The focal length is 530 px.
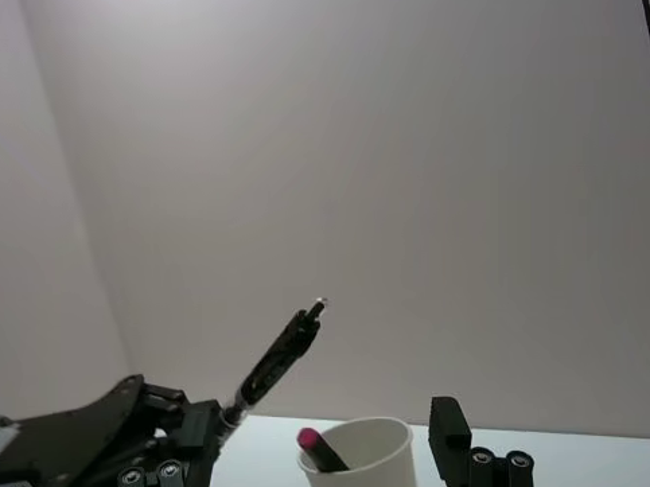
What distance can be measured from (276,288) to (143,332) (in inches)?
15.10

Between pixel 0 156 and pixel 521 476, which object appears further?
pixel 0 156

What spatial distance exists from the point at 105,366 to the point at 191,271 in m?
0.313

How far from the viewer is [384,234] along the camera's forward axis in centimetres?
62.4

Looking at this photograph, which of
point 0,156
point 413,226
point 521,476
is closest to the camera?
point 521,476

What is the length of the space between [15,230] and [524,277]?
807 millimetres

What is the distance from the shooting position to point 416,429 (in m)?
0.633

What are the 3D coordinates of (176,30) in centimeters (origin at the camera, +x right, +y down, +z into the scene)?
(-20.8, -29.9, 74.6)

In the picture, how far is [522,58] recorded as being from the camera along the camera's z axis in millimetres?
491

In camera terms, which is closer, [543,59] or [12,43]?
[543,59]

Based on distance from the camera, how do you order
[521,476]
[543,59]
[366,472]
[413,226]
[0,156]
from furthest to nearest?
[0,156] > [413,226] > [543,59] > [366,472] > [521,476]

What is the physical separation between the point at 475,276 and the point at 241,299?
0.369 meters

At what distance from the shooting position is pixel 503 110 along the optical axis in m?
0.512

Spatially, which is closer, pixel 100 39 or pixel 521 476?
pixel 521 476

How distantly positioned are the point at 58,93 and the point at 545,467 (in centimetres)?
96.1

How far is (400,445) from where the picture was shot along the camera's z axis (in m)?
0.409

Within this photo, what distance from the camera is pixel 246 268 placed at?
2.534 feet

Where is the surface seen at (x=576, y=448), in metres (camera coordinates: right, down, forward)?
(0.239, 0.196, 0.502)

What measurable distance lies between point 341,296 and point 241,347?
0.743ft

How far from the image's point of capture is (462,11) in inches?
20.27

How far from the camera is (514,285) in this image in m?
0.544

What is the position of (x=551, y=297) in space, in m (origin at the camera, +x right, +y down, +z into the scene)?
(0.222, 0.054, 0.525)

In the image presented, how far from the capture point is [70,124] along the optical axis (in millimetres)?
954
